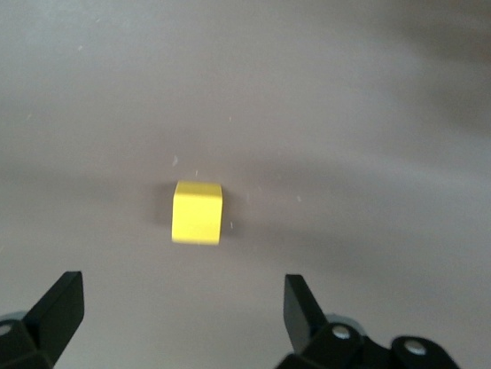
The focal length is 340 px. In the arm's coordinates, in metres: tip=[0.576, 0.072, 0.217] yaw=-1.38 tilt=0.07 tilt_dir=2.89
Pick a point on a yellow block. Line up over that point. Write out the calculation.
Yellow block: pixel (197, 212)
Spot straight below the gripper: (203, 174)
Error right in the picture ~ -0.005 m
Error up in the picture ~ -0.028 m
Picture right, in the arm's axes = (cos(yaw), sin(yaw)) = (cos(-1.38), sin(-1.38)) = (0.190, -0.982)
Picture up, in the arm's axes = (-sin(yaw), cos(yaw)) = (0.982, 0.190)
Move = error right * picture right + error up * picture up = -0.005 * (0.190, -0.982) + (-0.028) * (0.982, 0.190) = (-0.028, 0.000) m
New position = tip + move = (0.576, 0.072) + (-0.028, 0.000) = (0.548, 0.072) m
Length of the move = sqrt((-0.028)**2 + 0.000**2) = 0.028 m
Lined up before moving (within 0.02 m)? 0.028 >= 0.02, so no
